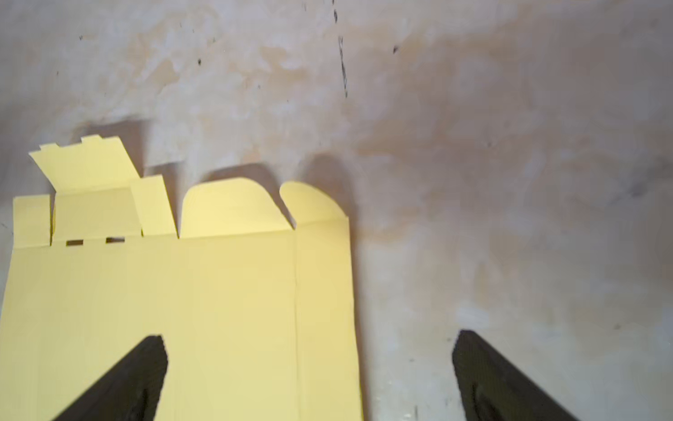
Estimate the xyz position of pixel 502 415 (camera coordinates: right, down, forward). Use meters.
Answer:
(0.040, 0.046, 0.083)

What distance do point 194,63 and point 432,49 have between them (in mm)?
188

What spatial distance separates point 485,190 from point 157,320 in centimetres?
24.5

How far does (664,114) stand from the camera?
15.3 centimetres

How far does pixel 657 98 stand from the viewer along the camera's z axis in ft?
0.50

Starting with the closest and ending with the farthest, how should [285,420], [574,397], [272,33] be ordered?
[574,397]
[285,420]
[272,33]

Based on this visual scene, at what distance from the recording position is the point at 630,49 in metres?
0.16

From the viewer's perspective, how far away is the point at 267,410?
20.1 cm

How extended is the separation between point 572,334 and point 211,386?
212 mm

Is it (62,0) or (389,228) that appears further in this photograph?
(62,0)

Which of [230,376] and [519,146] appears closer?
[519,146]

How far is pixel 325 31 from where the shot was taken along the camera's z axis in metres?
0.20

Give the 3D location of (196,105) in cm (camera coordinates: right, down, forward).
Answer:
(-11.7, -8.1, 23.6)

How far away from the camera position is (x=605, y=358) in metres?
0.15

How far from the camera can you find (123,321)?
0.798ft

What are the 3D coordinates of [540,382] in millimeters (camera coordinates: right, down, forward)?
(95, 75, 162)

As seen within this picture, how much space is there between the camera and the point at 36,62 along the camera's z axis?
1.019 feet

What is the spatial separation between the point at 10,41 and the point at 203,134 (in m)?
0.36

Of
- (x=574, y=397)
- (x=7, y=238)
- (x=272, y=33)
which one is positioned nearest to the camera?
(x=574, y=397)

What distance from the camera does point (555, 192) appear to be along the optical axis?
163 millimetres

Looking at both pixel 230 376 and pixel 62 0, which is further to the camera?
pixel 62 0

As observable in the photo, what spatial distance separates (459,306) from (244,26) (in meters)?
0.24

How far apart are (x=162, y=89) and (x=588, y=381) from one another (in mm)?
332
